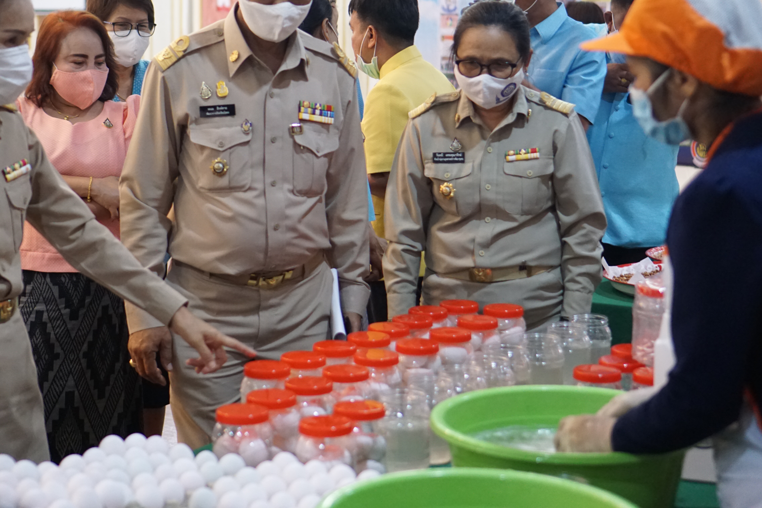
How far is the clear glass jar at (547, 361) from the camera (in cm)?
306.8
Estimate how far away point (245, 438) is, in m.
2.397
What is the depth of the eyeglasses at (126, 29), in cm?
419.1
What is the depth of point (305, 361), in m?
2.798
